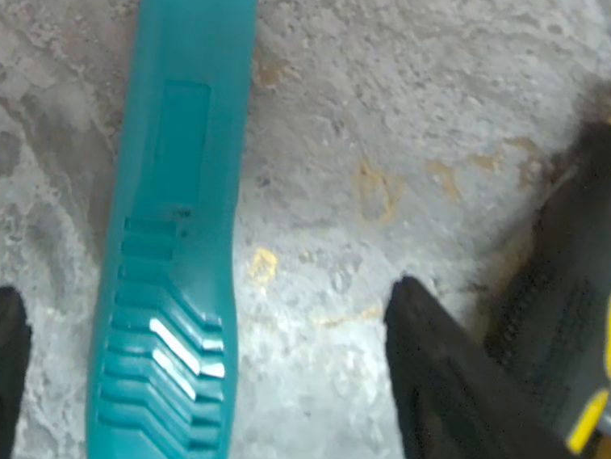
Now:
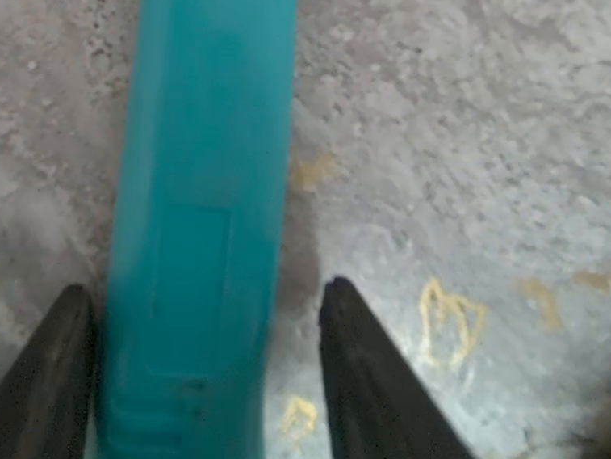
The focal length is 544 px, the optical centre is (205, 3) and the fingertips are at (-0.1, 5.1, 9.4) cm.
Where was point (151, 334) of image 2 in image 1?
[153, 174]
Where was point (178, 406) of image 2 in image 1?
[171, 227]
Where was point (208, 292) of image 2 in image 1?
[194, 145]
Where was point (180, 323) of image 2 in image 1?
[174, 167]
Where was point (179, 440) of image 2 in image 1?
[171, 254]
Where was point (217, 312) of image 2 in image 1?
[200, 160]
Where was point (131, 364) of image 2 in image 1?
[138, 196]
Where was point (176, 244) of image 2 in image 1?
[172, 109]
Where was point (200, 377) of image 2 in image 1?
[187, 207]
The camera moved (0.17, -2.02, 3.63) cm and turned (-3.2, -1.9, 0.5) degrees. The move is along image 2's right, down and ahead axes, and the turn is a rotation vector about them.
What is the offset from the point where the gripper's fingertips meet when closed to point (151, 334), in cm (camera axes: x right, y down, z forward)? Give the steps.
Match in image 1: (153, 174)
Lens distortion: small
With the camera's turn undone = (153, 174) rotated by (3.2, 1.9, -0.5) degrees = (173, 141)
Shift in y = 141 - 334 = -193 px
Pixels from centre = 141 - 3 = 138 px
Depth = (focal length × move down - pixels from centre × move ahead) / shift = (544 × (-2.02) - 138 × 3.63) / (-193) = (-1098.88 - 500.94) / (-193) = -1599.82 / (-193) = 8.3 cm
Right of the camera ≈ -0.8 cm
Down from the camera ≈ 4.7 cm
From the fingertips = (right, down, depth) - fingertips = (-0.8, 4.7, 8.3) - (-0.1, 5.1, 9.4) = (-0.7, -0.4, -1.1) cm
Would the fingertips close on that exact spot? yes
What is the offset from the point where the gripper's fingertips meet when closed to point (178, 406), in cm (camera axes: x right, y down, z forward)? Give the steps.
Match in image 1: (171, 227)
Lens distortion: small
With the camera's turn undone = (171, 227) rotated by (3.2, 1.9, -0.5) degrees = (191, 192)
Shift in y = 192 - 406 = -214 px
Pixels from centre = 192 - 3 = 189 px
Depth = (focal length × move down - pixels from centre × move ahead) / shift = (544 × (-2.02) - 189 × 3.63) / (-214) = (-1098.88 - 686.07) / (-214) = -1784.95 / (-214) = 8.3 cm
Right of the camera ≈ -0.4 cm
Down from the camera ≈ 5.8 cm
From the fingertips = (right, down, depth) - fingertips = (-0.4, 5.8, 8.3) - (-0.1, 5.1, 9.4) = (-0.3, 0.7, -1.1) cm
Would the fingertips close on that exact spot? yes
